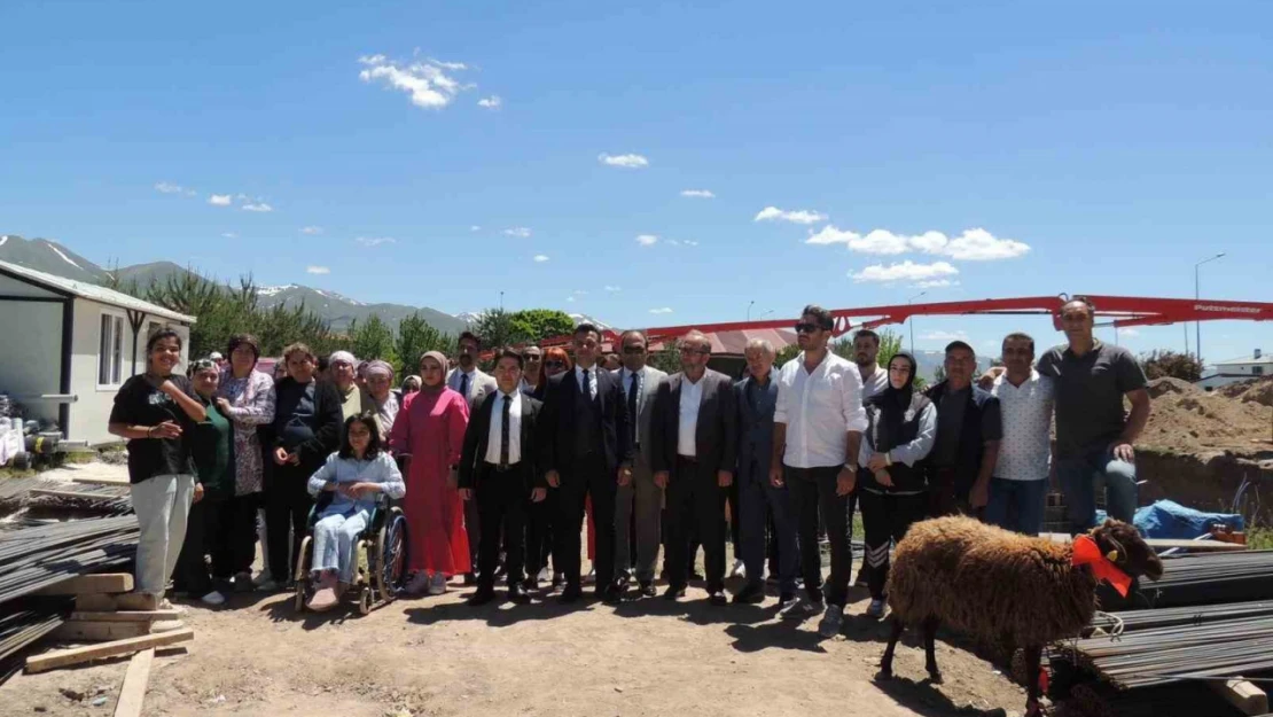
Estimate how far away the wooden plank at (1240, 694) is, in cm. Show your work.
Endpoints: (1208, 683), (1272, 712)
Physical size ≈ 33.5 cm
Size in pixels = √((1272 − 1208)² + (712 − 683)²) = 70 px
Focal length ≈ 830 px
Distance from the camera = focal length × physical size ÷ size in pixels = 830 × 33.5 ÷ 70 = 397.2 cm
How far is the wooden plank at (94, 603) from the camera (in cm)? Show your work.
Endpoints: (75, 602), (117, 602)
Physical size ≈ 26.6 cm
Size in pixels = 117 − 75 = 42 px
Distance from the camera = focal length × physical size ÷ size in pixels = 830 × 26.6 ÷ 42 = 525.7 cm
